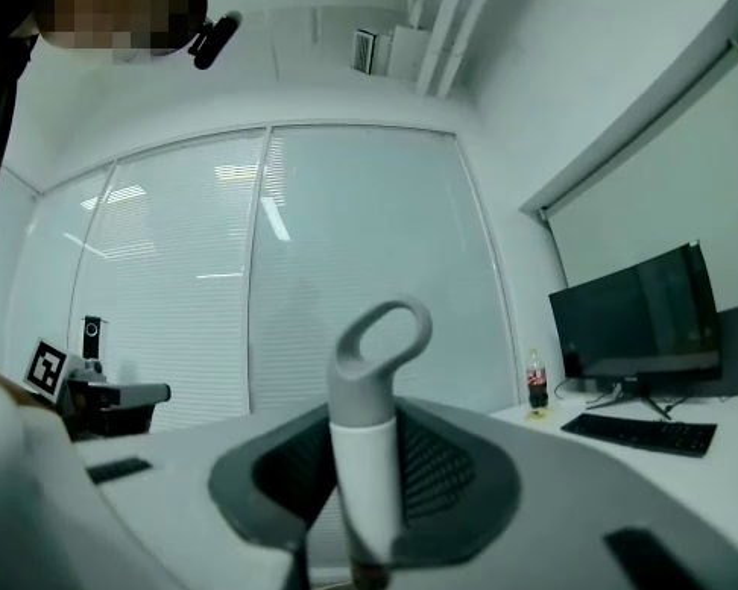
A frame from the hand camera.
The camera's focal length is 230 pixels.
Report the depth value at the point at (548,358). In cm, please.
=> Close to 93.9 cm.
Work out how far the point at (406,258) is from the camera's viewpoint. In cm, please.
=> Its depth is about 100.2 cm.
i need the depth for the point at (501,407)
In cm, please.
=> 88.8 cm or so.
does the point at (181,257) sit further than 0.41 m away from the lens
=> yes
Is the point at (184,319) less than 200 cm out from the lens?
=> yes
